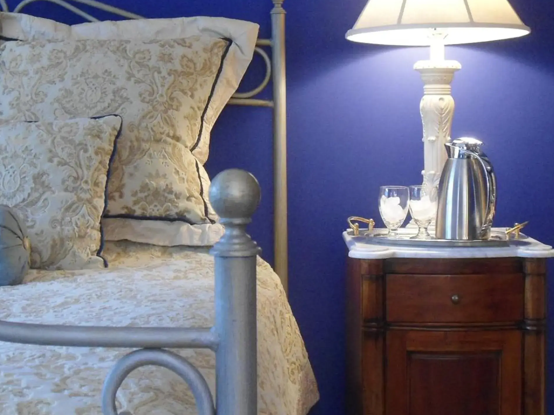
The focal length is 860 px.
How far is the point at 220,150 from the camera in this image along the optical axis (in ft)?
7.81

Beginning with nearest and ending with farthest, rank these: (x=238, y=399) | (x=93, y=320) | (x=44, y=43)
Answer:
(x=238, y=399) → (x=93, y=320) → (x=44, y=43)

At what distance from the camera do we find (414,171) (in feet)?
7.72

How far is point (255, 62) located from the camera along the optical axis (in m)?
2.37

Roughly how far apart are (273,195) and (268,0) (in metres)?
0.53

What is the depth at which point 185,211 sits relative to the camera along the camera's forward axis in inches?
79.1

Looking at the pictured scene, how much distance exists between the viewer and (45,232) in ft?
5.72

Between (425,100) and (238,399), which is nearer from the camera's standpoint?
(238,399)

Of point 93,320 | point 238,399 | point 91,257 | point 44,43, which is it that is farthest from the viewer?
point 44,43

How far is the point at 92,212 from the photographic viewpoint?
5.98 feet

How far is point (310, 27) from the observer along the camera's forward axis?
2.35 m

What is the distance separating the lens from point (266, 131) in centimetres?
237

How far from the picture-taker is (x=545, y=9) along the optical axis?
231 cm

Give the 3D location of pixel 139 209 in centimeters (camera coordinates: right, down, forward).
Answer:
(-31, 0, 198)

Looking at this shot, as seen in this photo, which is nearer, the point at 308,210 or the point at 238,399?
the point at 238,399

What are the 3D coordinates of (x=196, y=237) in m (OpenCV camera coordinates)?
(-0.19, 0.07, 2.02)

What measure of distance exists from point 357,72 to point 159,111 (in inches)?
23.9

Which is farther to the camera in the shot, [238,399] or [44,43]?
[44,43]

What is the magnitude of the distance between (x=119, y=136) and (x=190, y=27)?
46 cm

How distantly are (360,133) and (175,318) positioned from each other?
123 cm

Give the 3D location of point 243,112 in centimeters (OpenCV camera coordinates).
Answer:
(-9, -26, 237)

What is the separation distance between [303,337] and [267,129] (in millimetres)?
586

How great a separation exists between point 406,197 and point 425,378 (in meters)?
0.44
